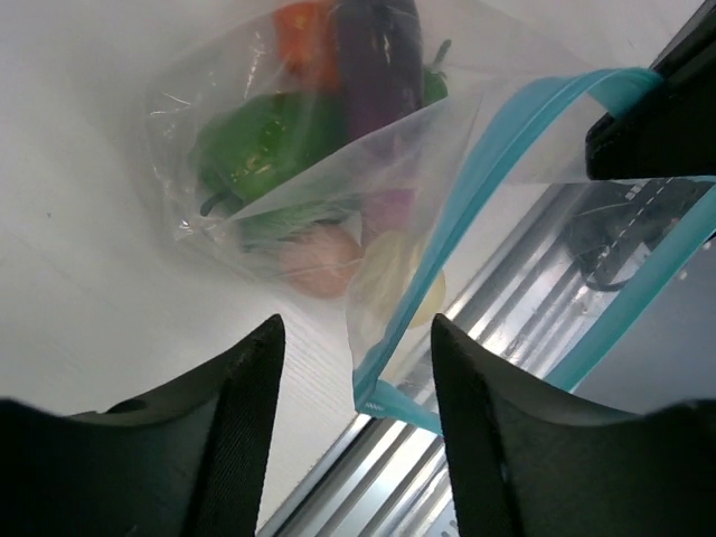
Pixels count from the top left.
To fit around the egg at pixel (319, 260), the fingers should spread 5 cm.
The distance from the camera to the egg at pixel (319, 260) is 30 cm.
